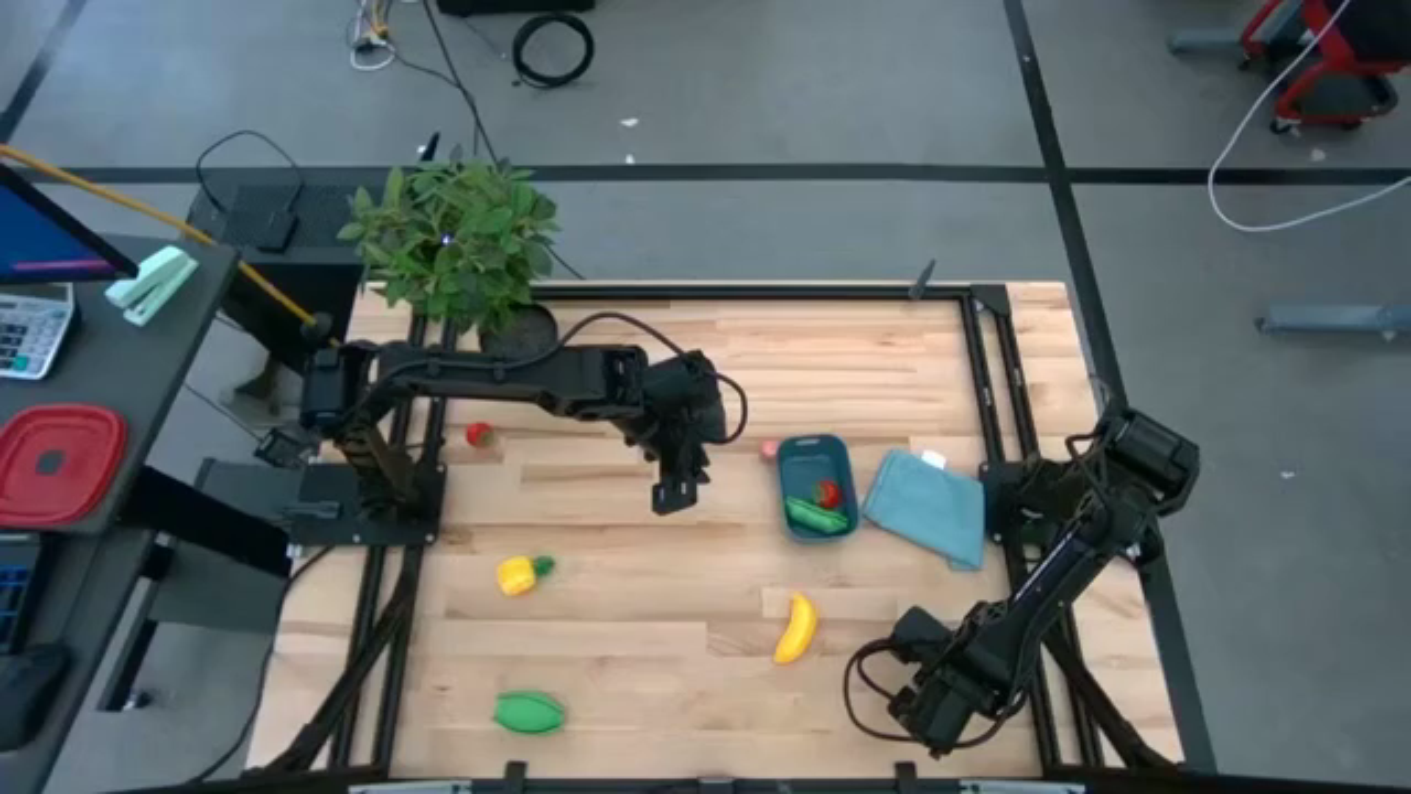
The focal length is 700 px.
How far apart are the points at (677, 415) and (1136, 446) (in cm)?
46.9
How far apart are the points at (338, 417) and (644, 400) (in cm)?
29.5
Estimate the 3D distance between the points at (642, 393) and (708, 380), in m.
0.075
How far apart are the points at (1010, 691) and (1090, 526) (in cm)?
18.5
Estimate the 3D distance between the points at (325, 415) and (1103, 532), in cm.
73.4
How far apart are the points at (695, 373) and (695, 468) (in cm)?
15.2
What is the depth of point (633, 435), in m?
0.811
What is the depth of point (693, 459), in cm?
85.6
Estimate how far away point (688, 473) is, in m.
0.820
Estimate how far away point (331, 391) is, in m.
0.675
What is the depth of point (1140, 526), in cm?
62.3
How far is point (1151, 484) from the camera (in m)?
0.663
